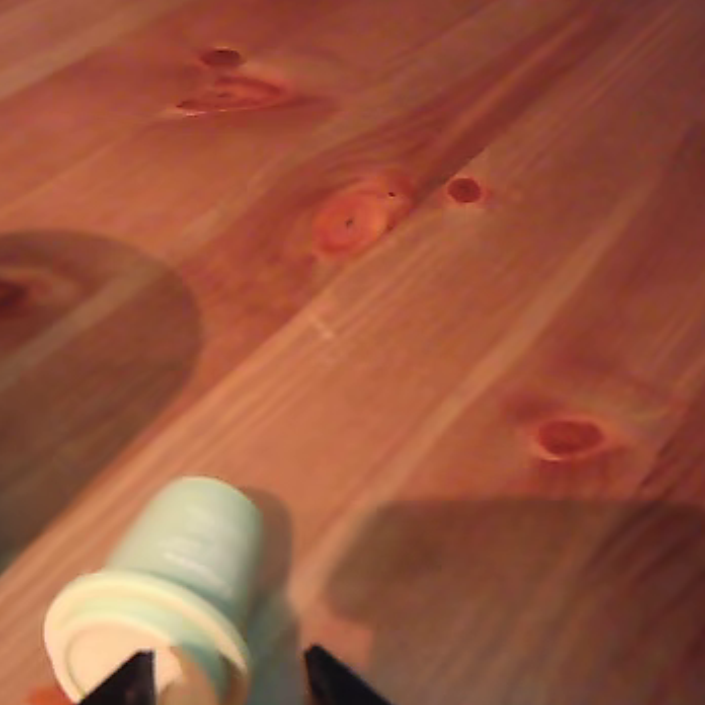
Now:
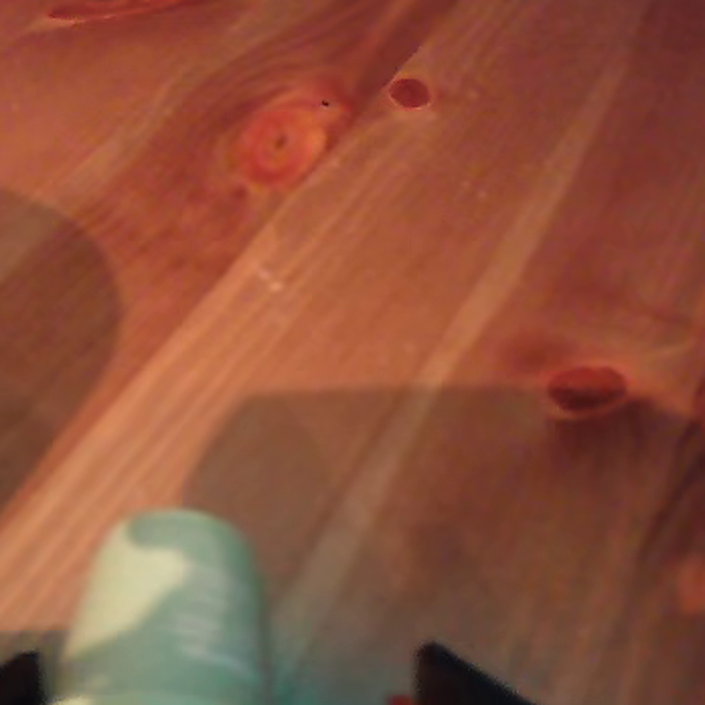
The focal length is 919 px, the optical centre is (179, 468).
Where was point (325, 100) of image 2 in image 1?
[391, 191]
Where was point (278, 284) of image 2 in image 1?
[330, 333]
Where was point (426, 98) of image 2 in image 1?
[477, 195]
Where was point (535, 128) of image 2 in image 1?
[567, 228]
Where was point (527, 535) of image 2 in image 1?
[498, 542]
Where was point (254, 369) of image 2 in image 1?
[300, 396]
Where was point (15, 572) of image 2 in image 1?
[99, 523]
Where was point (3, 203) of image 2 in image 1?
[121, 252]
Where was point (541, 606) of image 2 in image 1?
[499, 595]
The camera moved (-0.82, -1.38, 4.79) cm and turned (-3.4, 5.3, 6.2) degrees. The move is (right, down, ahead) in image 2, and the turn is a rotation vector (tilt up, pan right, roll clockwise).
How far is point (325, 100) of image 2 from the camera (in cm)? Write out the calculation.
Same point in image 1: (391, 191)
Lens distortion: small
Corrected for the turn = (391, 191) rotated by (3.4, -5.3, -6.2) degrees = (273, 118)
Parallax in x = 273 − 325 = -52 px
Pixels from centre = 273 − 179 = 94 px
Depth = (focal length × move right − pixels from centre × move ahead) ÷ parallax = (919 × (-0.82) − 94 × 4.79) ÷ (-52) = (-753.58 − 450.26) ÷ (-52) = -1203.84 ÷ (-52) = 23.2 cm
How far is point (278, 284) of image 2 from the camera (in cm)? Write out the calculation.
Same point in image 1: (330, 333)
Lens distortion: small
Corrected for the turn = (330, 333) rotated by (3.4, -5.3, -6.2) degrees = (227, 267)
Parallax in x = 227 − 278 = -51 px
Pixels from centre = 227 − 179 = 48 px
Depth = (focal length × move right − pixels from centre × move ahead) ÷ parallax = (919 × (-0.82) − 48 × 4.79) ÷ (-51) = (-753.58 − 229.92) ÷ (-51) = -983.5 ÷ (-51) = 19.3 cm
